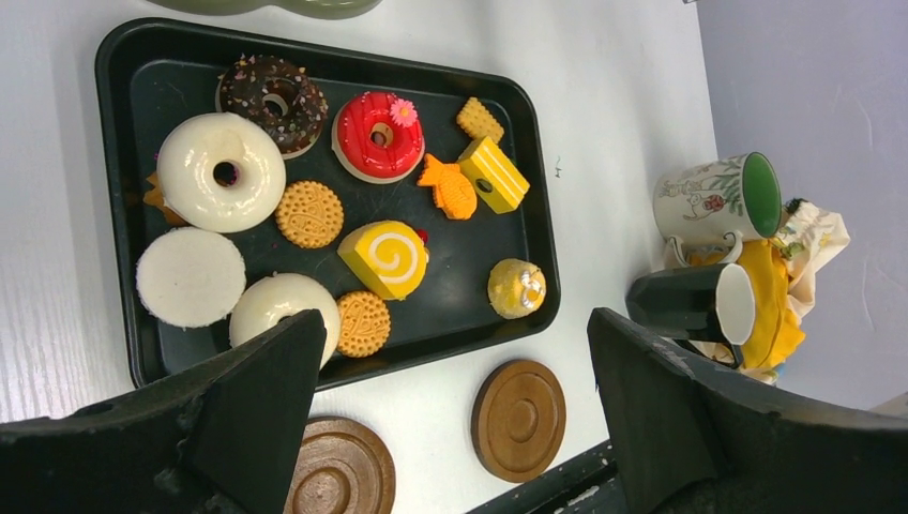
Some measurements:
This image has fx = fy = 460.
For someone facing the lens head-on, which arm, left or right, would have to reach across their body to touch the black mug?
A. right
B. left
A.
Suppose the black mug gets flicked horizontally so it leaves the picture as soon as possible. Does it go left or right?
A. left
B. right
B.
